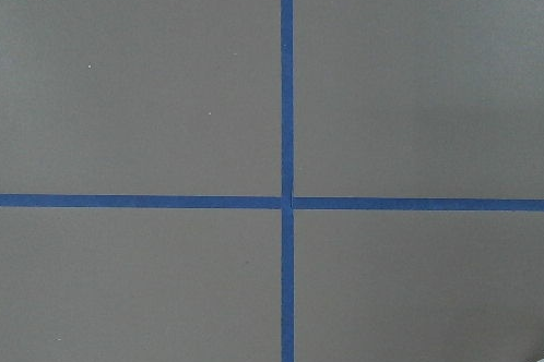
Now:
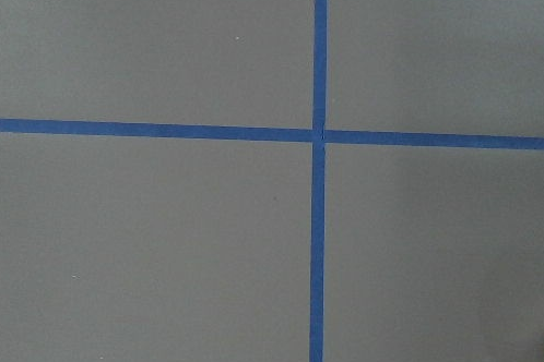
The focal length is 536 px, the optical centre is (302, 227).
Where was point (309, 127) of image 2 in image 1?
[279, 194]
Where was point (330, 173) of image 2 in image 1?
[298, 238]
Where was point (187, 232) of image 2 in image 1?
[165, 296]
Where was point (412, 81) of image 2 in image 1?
[374, 149]
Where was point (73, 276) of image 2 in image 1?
[59, 340]
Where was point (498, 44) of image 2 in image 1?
[455, 111]
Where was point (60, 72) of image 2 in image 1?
[45, 149]
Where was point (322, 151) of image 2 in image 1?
[291, 216]
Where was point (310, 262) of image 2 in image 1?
[281, 322]
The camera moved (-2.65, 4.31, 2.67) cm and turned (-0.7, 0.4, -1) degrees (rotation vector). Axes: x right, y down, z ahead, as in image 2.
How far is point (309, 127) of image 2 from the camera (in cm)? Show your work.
In image 1: (279, 194)
Lens distortion: small
With the camera's turn undone = (279, 194) rotated by (0.7, -0.4, 1) degrees = (276, 187)
Disparity in y = 187 - 127 = 60 px
Pixels from centre = 187 - 227 = -40 px
Depth = (focal length * move down - pixels from centre * move ahead) / disparity = (536 * 4.31 - (-40) * 2.67) / 60 = (2310.16 - (-106.8)) / 60 = 2416.96 / 60 = 40.3 cm
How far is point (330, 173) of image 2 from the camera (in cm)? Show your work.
In image 1: (298, 238)
Lens distortion: small
With the camera's turn undone = (298, 238) rotated by (0.7, -0.4, 1) degrees = (294, 231)
Disparity in y = 231 - 173 = 58 px
Pixels from centre = 231 - 227 = 4 px
Depth = (focal length * move down - pixels from centre * move ahead) / disparity = (536 * 4.31 - 4 * 2.67) / 58 = (2310.16 - 10.68) / 58 = 2299.48 / 58 = 39.6 cm
